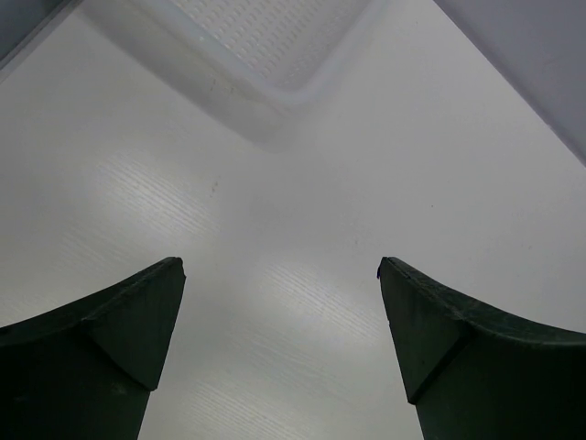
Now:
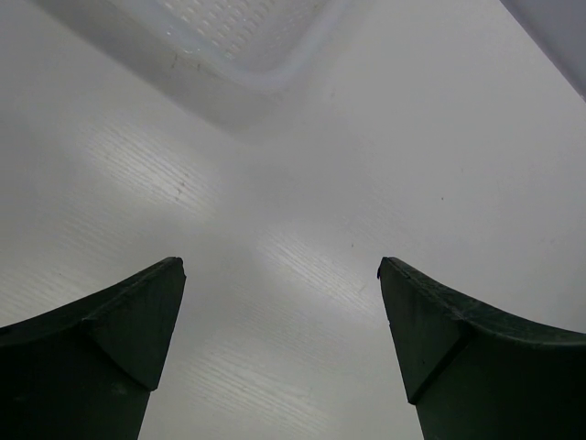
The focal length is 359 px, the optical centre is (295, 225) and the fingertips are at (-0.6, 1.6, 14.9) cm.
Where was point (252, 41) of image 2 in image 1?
[280, 66]
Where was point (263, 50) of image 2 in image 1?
[288, 73]
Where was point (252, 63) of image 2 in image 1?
[278, 84]
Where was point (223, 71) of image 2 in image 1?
[257, 87]
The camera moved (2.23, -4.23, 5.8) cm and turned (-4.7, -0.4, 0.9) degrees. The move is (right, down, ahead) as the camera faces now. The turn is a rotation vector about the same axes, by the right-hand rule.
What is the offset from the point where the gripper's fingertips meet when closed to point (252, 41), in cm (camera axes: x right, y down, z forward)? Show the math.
Match in image 1: (280, 66)
Lens distortion: small
Corrected for the turn = (280, 66) rotated by (4.7, 0.4, -0.9) degrees = (279, 30)
Disparity in x = 279 - 252 = 27 px
Pixels from centre = 279 - 295 = -16 px
Depth = (focal length · move right - pixels from centre · move ahead) / disparity = (359 · 2.23 - (-16) · 5.8) / 27 = (800.57 - (-92.8)) / 27 = 893.37 / 27 = 33.1 cm
Right of the camera = (x - centre x) · depth / focal length = (252 - 295) · 33.1 / 359 = -4.0 cm
Down from the camera = (y - centre y) · depth / focal length = (41 - 225) · 33.1 / 359 = -17.0 cm
From the fingertips = (right, down, depth) - fingertips = (-4.0, -17.0, 33.1) - (-0.6, 1.6, 14.9) = (-3.4, -18.6, 18.2) cm
Is that point where the fingertips would close? no
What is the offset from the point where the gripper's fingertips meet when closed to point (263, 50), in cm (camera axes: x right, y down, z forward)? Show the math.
Match in image 1: (288, 73)
Lens distortion: small
Corrected for the turn = (288, 73) rotated by (4.7, 0.4, -0.9) degrees = (288, 37)
Disparity in x = 288 - 263 = 25 px
Pixels from centre = 288 - 295 = -7 px
Depth = (focal length · move right - pixels from centre · move ahead) / disparity = (359 · 2.23 - (-7) · 5.8) / 25 = (800.57 - (-40.6)) / 25 = 841.17 / 25 = 33.6 cm
Right of the camera = (x - centre x) · depth / focal length = (263 - 295) · 33.6 / 359 = -3.0 cm
Down from the camera = (y - centre y) · depth / focal length = (50 - 225) · 33.6 / 359 = -16.4 cm
From the fingertips = (right, down, depth) - fingertips = (-3.0, -16.4, 33.6) - (-0.6, 1.6, 14.9) = (-2.4, -18.0, 18.7) cm
Is that point where the fingertips would close? no
